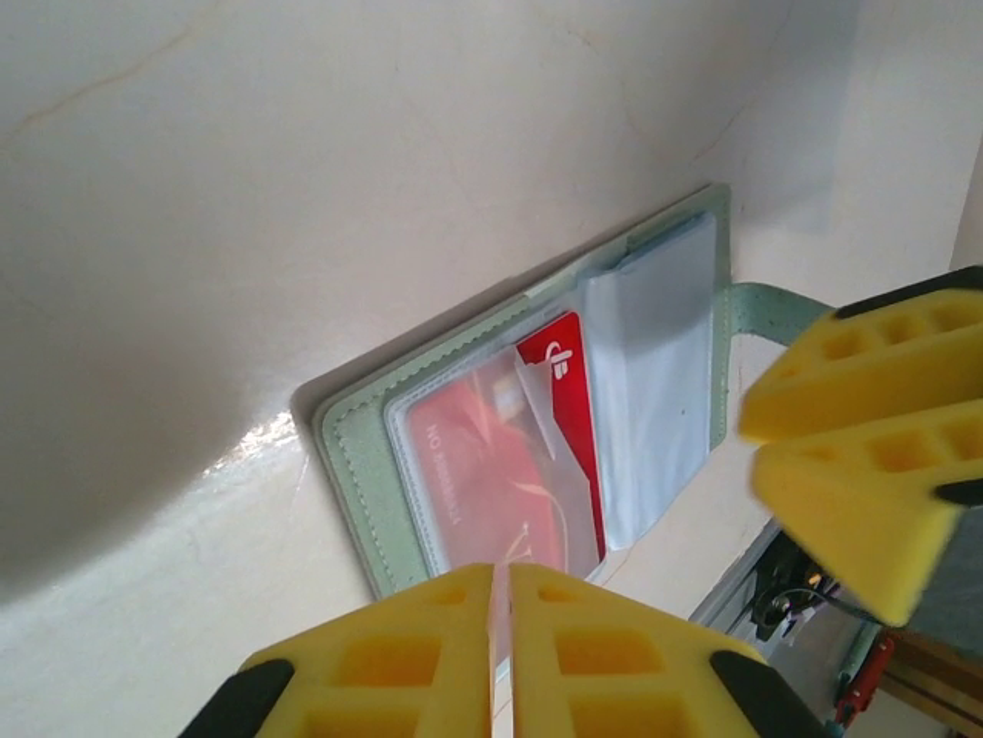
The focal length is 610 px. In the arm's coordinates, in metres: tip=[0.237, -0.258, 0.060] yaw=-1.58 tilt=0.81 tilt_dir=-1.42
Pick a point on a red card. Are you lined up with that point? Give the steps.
Red card: pixel (492, 477)
Spot straight below the gripper: (345, 492)
Offset right in the picture: about 0.038 m
Offset up in the picture: about -0.011 m, ignoring height (the point only appears above the landing spot because of the viewpoint)
Picture right, in the arm's axes = (cos(yaw), sin(yaw)) = (cos(-1.58), sin(-1.58)) = (-0.009, -1.000)
Picture up, in the arm's axes = (-sin(yaw), cos(yaw)) = (1.000, -0.009)
Move = offset right * picture right + offset up * picture up = 0.038 * (-0.009, -1.000) + (-0.011) * (1.000, -0.009) = (-0.011, -0.038) m
Goal = tip + move = (0.237, -0.258) + (-0.011, -0.038) = (0.226, -0.296) m
Distance to move = sqrt((-0.011)^2 + (-0.038)^2) = 0.040 m
Lined up (within 0.02 m)? 0.040 >= 0.02, so no
